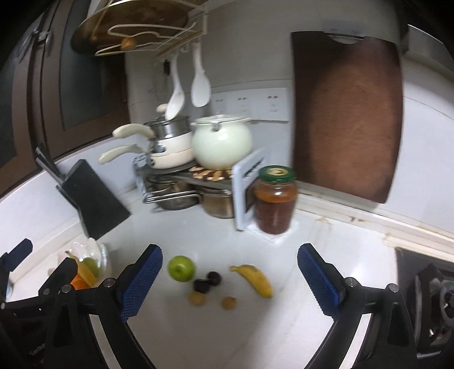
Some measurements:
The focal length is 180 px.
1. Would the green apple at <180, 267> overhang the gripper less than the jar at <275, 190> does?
Yes.
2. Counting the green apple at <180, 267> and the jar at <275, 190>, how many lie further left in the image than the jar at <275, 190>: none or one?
One.
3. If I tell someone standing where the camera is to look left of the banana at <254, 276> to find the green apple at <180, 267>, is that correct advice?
Yes.
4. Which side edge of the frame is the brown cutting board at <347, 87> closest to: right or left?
Right.
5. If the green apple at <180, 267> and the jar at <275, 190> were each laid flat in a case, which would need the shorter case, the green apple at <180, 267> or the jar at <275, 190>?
The green apple.
